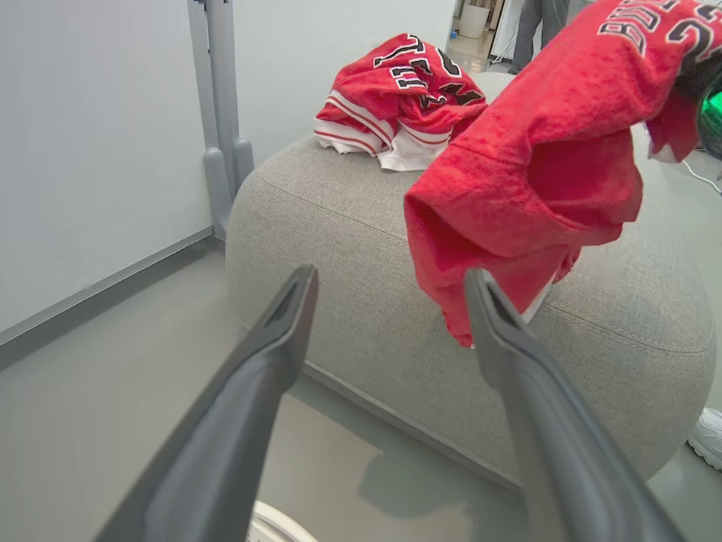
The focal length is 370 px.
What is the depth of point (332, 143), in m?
0.444
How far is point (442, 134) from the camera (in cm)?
38.7
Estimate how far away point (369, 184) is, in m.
0.403
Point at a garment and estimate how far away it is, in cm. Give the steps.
Position in the image: (404, 102)
Endpoints: (349, 151), (447, 57)
Size in the image = sqrt((447 - 349)^2 + (151 - 57)^2) = 136 px
Physical size ≈ 14.7 cm
Distance from the camera = focal length * physical size / size in the image = 370 * 14.7 / 136 = 40.0 cm
